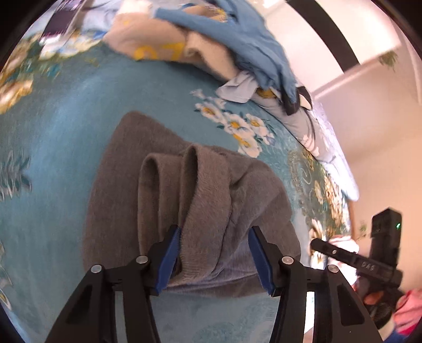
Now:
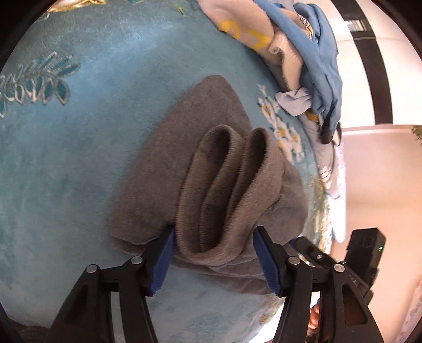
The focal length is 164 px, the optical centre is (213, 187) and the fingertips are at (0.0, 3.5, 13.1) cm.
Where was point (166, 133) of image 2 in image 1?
[99, 183]
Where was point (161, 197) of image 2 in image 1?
[107, 237]
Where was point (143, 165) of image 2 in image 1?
[89, 216]
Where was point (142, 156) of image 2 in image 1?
[88, 209]
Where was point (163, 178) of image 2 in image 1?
[106, 221]
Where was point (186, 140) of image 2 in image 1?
[118, 181]
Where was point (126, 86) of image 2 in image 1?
[65, 158]
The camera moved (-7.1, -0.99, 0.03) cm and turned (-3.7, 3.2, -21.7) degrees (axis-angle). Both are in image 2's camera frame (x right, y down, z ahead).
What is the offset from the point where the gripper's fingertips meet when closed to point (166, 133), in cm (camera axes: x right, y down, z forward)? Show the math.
Match in image 1: (99, 183)
Lens distortion: too large to triangulate
Depth ≈ 12.3 cm
Right of the camera ≈ -3.7 cm
Down from the camera ≈ -4.3 cm
Offset = (right, down, depth) − fingertips = (-3.7, -4.3, 12.3) − (0.0, 3.5, 13.1) = (-3.7, -7.8, -0.8) cm
Would the fingertips close on that exact spot? no
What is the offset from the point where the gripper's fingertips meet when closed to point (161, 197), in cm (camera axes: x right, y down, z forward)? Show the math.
Match in image 1: (107, 237)
Lens distortion: too large to triangulate
Depth ≈ 11.5 cm
Right of the camera ≈ -3.8 cm
Down from the camera ≈ 0.7 cm
Offset = (right, down, depth) − fingertips = (-3.8, 0.7, 11.5) − (0.0, 3.5, 13.1) = (-3.8, -2.8, -1.6) cm
Would the fingertips close on that exact spot? no
